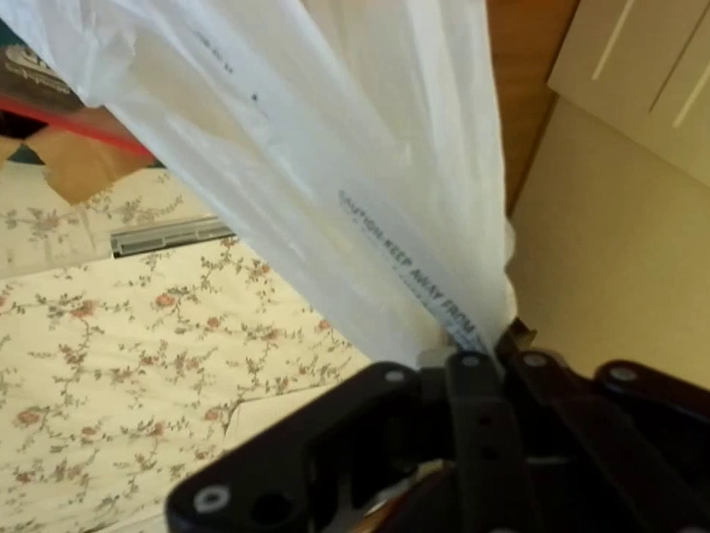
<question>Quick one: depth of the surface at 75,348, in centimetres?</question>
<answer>Approximately 90.2 centimetres.</answer>
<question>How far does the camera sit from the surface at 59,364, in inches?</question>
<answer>Approximately 35.8 inches.</answer>
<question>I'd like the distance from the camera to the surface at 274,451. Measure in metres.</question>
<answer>Approximately 0.096 metres.</answer>
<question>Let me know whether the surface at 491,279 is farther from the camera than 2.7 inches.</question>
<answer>Yes.</answer>
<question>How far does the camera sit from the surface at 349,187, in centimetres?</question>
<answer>Approximately 13.8 centimetres.</answer>
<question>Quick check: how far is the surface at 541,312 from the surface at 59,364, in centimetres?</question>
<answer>Approximately 215.9 centimetres.</answer>
